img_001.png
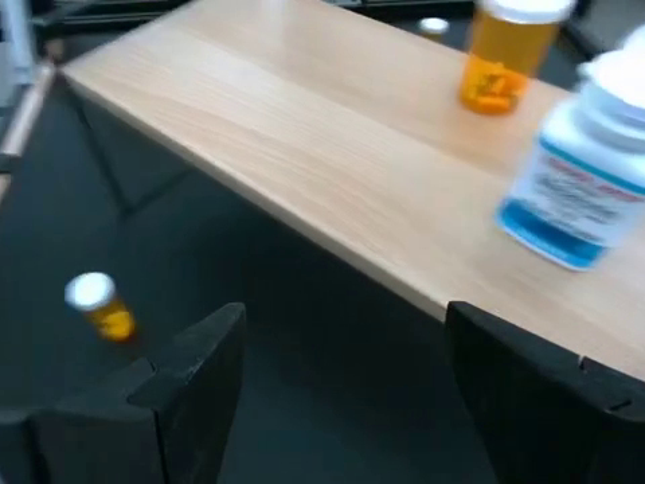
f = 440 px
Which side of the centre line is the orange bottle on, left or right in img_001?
left
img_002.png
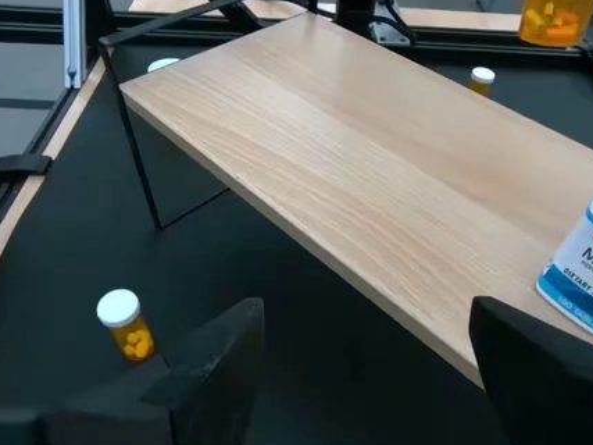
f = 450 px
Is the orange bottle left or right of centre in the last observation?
right
